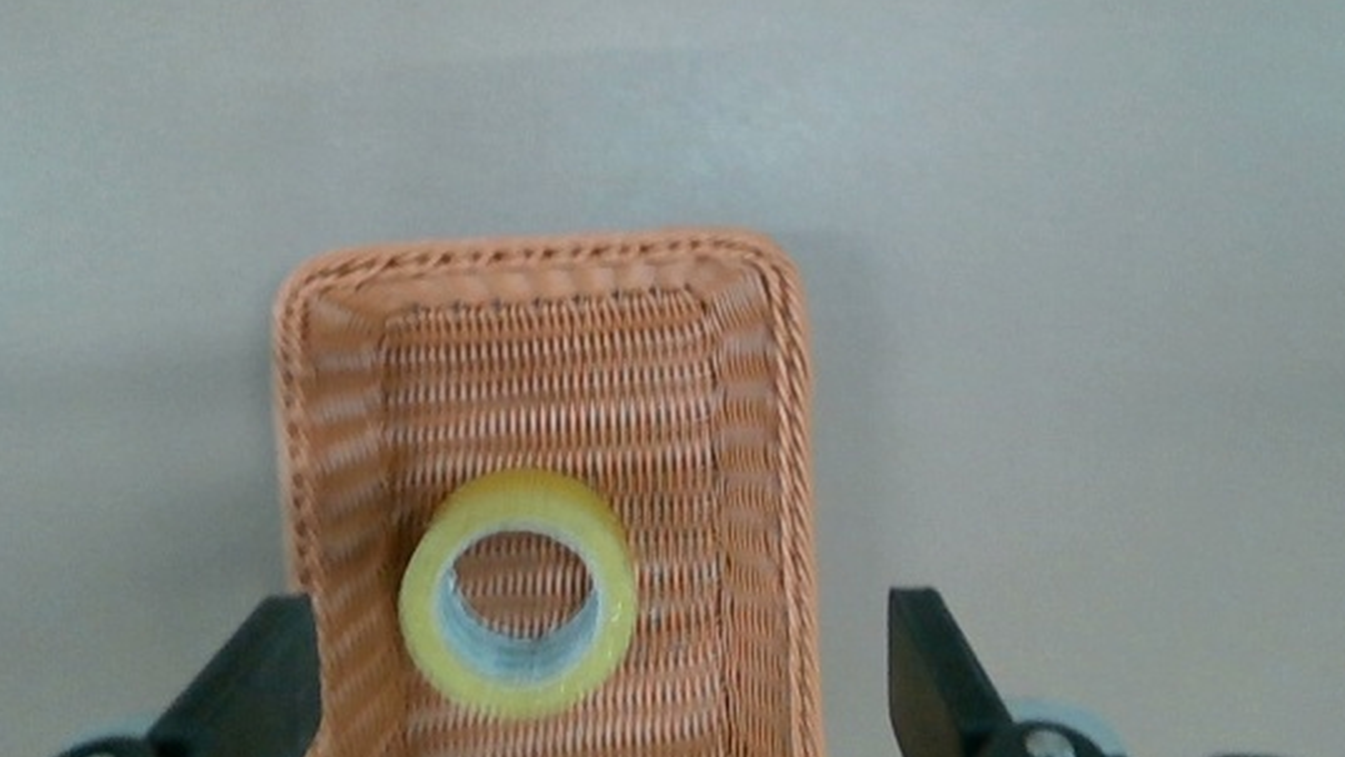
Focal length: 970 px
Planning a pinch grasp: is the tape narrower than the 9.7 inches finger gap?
Yes.
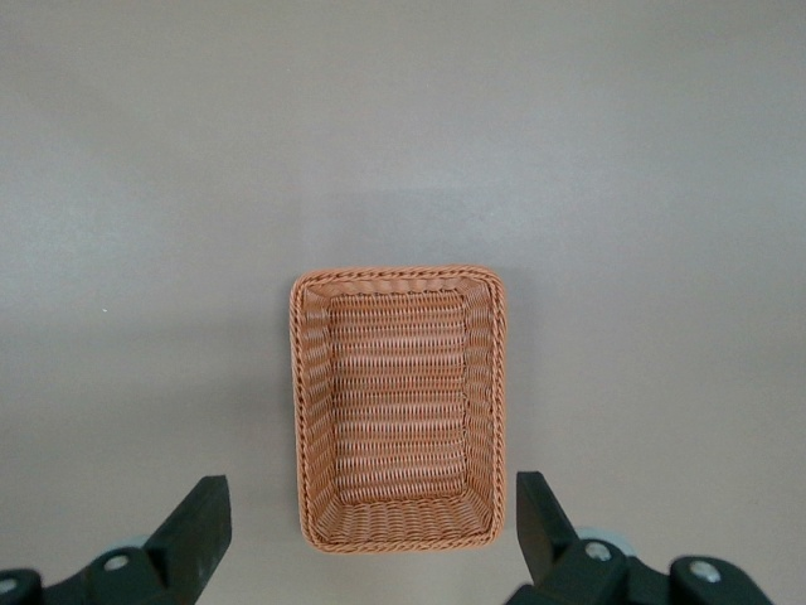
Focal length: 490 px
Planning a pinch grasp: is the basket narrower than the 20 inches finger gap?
Yes.
